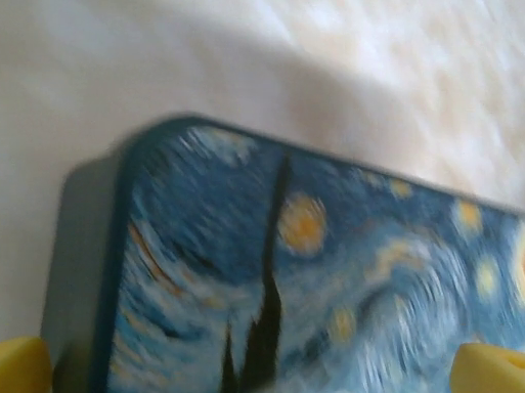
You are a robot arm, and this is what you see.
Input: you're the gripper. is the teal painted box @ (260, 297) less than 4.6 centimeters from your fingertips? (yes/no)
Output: yes
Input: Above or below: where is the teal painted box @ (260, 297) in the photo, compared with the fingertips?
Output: above
